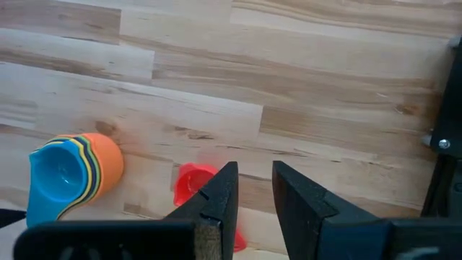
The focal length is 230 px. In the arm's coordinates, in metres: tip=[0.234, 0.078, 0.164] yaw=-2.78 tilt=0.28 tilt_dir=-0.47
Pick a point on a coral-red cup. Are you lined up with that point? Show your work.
Coral-red cup: pixel (193, 183)
Going straight down, the gripper lands at: (272, 123)
Gap right in the picture ~ -0.096 m
Gap up in the picture ~ -0.078 m
Picture right, in the arm's axes = (cos(yaw), sin(yaw)) = (cos(-2.78), sin(-2.78)) = (-0.935, -0.354)
Picture up, in the arm's axes = (-sin(yaw), cos(yaw)) = (0.354, -0.935)
Move = gap right * picture right + gap up * picture up = -0.096 * (-0.935, -0.354) + (-0.078) * (0.354, -0.935) = (0.062, 0.107) m
Target = tip + move = (0.234, 0.078) + (0.062, 0.107) = (0.296, 0.185) m
Length of the move = sqrt(0.062**2 + 0.107**2) = 0.124 m
Lined up (within 0.02 m)? 0.124 >= 0.02, so no
